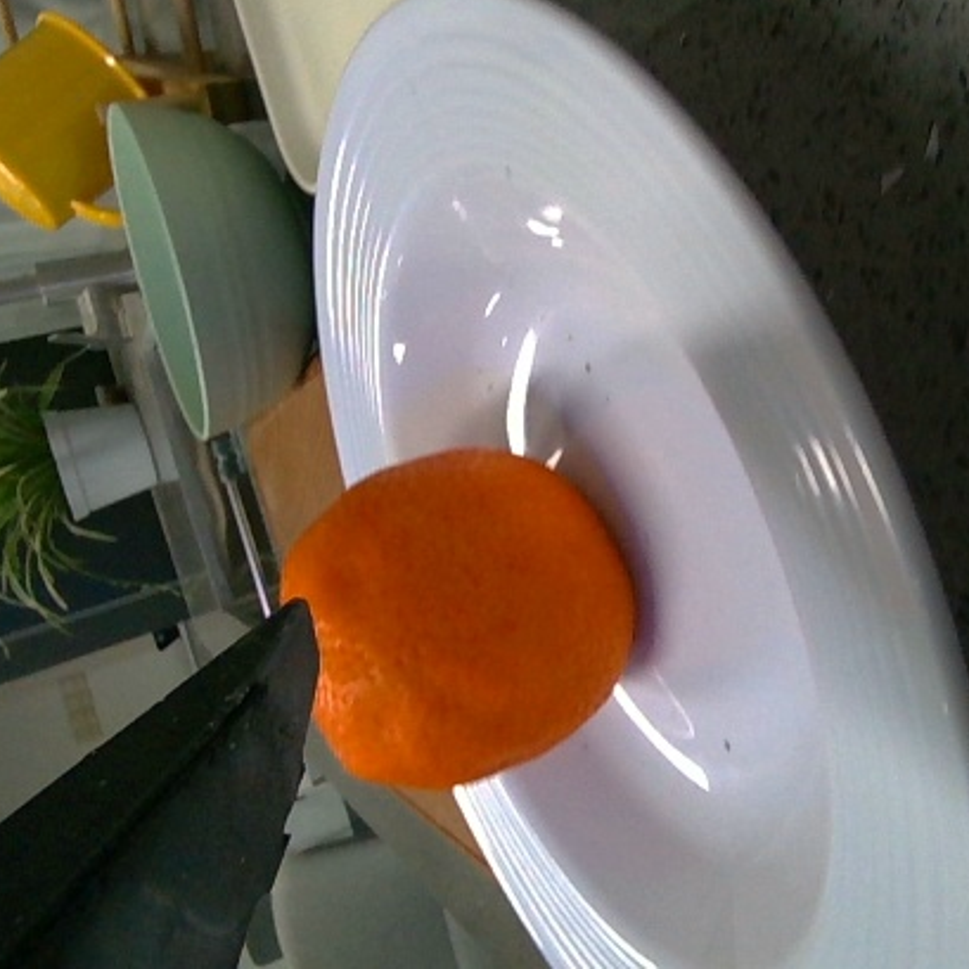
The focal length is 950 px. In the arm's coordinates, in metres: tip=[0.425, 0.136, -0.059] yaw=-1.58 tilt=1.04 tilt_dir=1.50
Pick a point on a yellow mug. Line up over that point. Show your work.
Yellow mug: pixel (24, 122)
Going straight down, the gripper lands at: (799, 577)
Offset right in the image ≈ -0.427 m
Offset up in the image ≈ -0.011 m, ignoring height (the point only appears above the landing spot because of the viewpoint)
Image right, in the arm's axes = (cos(yaw), sin(yaw)) = (cos(-1.58), sin(-1.58)) = (-0.009, -1.000)
Image up, in the arm's axes = (-sin(yaw), cos(yaw)) = (1.000, -0.009)
Move = offset right × image right + offset up × image up = -0.427 × (-0.009, -1.000) + (-0.011) × (1.000, -0.009) = (-0.007, 0.427) m
Goal = tip + move = (0.425, 0.136) + (-0.007, 0.427) = (0.418, 0.563) m
Length of the move = √((-0.007)² + 0.427²) = 0.427 m
Lined up before moving (within 0.02 m)? 0.427 ≥ 0.02, so no
